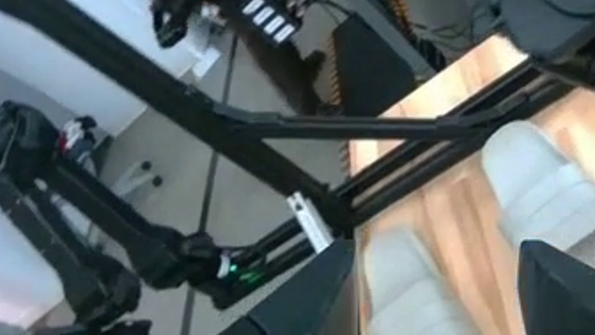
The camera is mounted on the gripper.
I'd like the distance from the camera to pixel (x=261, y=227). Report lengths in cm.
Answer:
About 266 centimetres.
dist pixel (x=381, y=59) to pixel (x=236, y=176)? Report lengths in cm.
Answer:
About 113 centimetres.
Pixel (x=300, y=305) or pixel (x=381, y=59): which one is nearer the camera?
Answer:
Pixel (x=300, y=305).
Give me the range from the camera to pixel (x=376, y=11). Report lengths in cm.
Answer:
About 174 centimetres.
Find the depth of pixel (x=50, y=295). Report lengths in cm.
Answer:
About 401 centimetres.
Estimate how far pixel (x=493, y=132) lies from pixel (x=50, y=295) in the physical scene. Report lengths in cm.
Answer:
About 389 centimetres.
